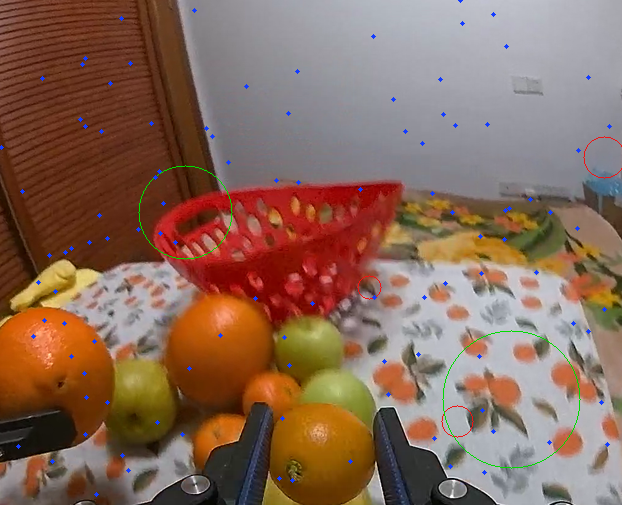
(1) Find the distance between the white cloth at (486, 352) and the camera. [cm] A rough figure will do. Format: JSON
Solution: {"value_cm": 27}
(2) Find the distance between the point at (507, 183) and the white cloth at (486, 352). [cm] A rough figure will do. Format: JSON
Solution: {"value_cm": 203}
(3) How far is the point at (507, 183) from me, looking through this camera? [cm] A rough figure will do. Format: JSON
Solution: {"value_cm": 197}
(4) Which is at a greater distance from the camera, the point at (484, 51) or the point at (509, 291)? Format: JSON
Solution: {"value": "point at (484, 51)"}
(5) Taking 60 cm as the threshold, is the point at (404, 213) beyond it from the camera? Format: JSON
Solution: {"value": true}
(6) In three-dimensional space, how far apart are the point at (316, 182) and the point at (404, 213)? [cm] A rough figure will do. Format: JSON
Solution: {"value_cm": 119}
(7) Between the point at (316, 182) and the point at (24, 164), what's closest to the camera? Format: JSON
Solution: {"value": "point at (24, 164)"}
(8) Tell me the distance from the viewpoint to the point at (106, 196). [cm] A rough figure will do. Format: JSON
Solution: {"value_cm": 109}
